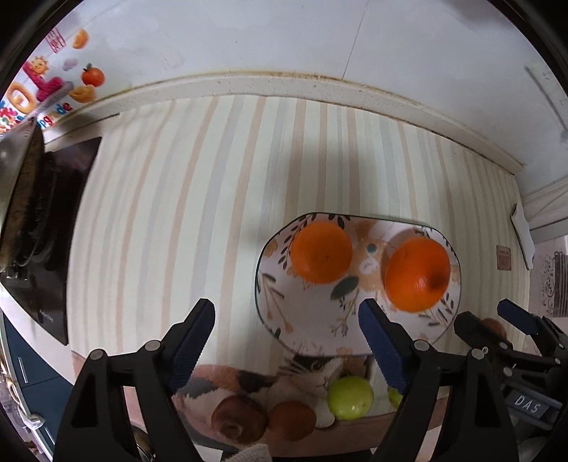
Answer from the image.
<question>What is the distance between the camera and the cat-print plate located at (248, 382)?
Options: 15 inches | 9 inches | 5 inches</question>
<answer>9 inches</answer>
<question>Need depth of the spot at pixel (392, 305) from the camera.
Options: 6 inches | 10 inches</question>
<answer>10 inches</answer>
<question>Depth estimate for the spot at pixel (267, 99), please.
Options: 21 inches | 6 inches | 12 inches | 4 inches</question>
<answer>12 inches</answer>
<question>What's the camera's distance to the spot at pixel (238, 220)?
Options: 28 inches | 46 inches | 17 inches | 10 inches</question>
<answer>10 inches</answer>
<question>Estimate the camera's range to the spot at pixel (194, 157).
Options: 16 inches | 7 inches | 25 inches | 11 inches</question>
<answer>11 inches</answer>
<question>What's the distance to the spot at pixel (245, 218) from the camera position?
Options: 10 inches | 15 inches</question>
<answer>10 inches</answer>
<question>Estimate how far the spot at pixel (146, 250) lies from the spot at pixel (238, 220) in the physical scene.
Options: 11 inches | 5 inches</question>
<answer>5 inches</answer>
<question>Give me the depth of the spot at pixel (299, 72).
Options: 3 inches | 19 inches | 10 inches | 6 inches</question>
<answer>10 inches</answer>
